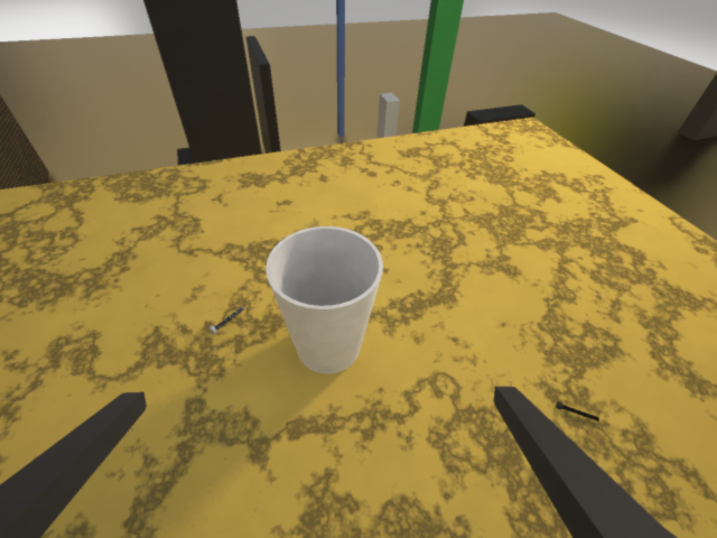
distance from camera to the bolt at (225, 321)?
37.2 cm
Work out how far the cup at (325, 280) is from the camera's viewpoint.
34.7 cm
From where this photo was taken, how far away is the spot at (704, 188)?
210.1 cm
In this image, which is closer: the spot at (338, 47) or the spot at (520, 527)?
The spot at (520, 527)
